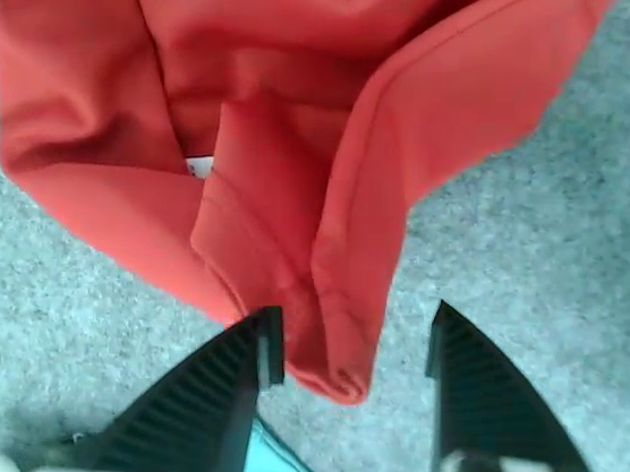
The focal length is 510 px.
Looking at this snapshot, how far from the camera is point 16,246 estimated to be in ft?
0.582

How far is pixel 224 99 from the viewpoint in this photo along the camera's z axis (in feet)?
0.502

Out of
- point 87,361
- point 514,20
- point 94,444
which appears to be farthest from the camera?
point 87,361

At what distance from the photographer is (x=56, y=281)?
0.600 feet

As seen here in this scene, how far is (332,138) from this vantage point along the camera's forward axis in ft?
0.521

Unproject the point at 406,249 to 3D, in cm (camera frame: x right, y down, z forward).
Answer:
(3.2, 0.5, 17.9)

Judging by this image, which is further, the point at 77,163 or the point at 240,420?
the point at 77,163

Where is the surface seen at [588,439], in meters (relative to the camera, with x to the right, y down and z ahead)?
(0.108, 0.080, 0.207)

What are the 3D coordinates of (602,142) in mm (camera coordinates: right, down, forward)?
(90, -29, 164)

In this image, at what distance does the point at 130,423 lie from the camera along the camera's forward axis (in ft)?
0.293

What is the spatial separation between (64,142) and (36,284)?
0.065 meters

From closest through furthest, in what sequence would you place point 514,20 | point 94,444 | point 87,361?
point 94,444
point 514,20
point 87,361

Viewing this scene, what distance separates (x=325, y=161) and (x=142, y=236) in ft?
0.193

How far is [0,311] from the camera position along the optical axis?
0.187 meters

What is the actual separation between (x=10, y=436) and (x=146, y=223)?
0.135m

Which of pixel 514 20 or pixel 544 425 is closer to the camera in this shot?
pixel 544 425

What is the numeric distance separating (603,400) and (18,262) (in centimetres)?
22.1

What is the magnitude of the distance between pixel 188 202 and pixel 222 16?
52mm

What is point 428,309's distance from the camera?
0.185 m

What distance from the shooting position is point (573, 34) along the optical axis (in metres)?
0.146

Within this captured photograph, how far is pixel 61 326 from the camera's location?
19.1 cm

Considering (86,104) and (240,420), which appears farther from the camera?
(86,104)

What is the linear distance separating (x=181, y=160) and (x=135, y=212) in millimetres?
25
